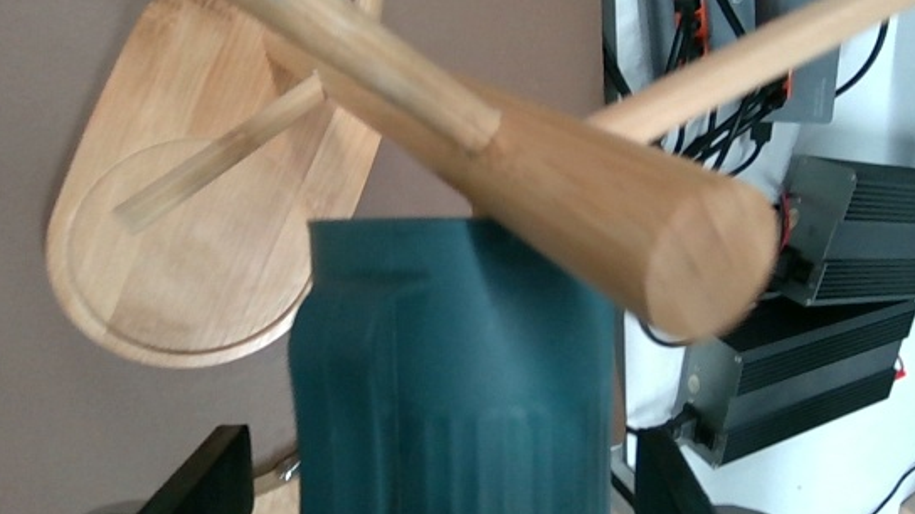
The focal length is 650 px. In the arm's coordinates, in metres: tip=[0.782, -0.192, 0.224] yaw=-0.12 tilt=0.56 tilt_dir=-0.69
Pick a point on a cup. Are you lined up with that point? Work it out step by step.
Cup: pixel (446, 414)
Where the gripper would land: (443, 465)
Gap right in the image ≈ -0.011 m
Gap up in the image ≈ 0.038 m
Image right, in the arm's axes = (cos(yaw), sin(yaw)) = (cos(-0.12), sin(-0.12)) = (0.993, -0.120)
Image up, in the arm's axes = (-sin(yaw), cos(yaw)) = (0.120, 0.993)
Move = gap right * image right + gap up * image up = -0.011 * (0.993, -0.120) + 0.038 * (0.120, 0.993) = (-0.006, 0.039) m
Goal = tip + move = (0.782, -0.192) + (-0.006, 0.039) = (0.776, -0.153) m
Length of the move = sqrt((-0.006)^2 + 0.039^2) = 0.039 m
Lined up (within 0.02 m)? 0.039 >= 0.02, so no
